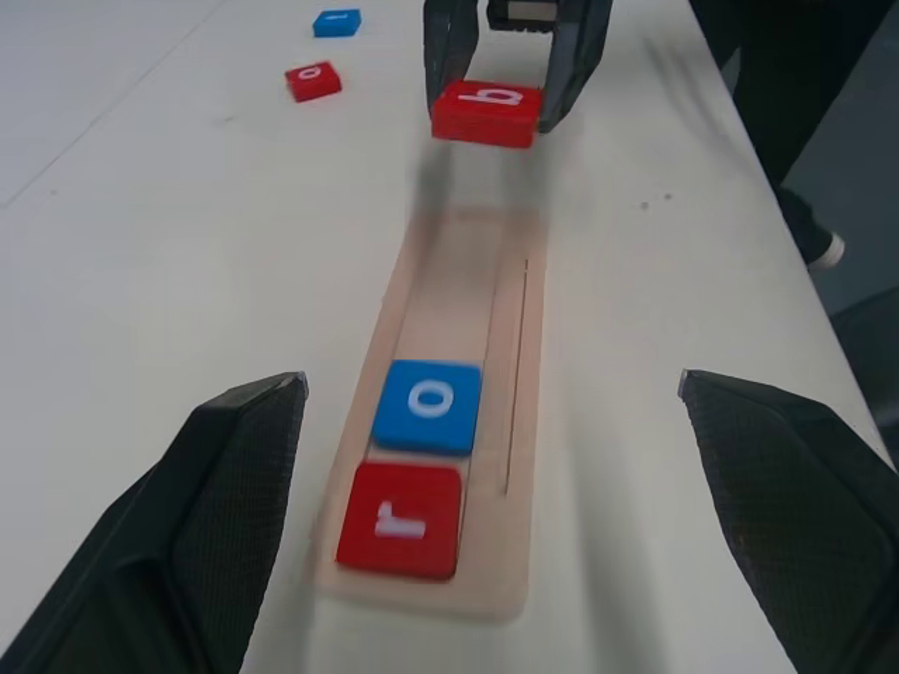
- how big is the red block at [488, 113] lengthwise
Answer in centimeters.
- around 3 cm
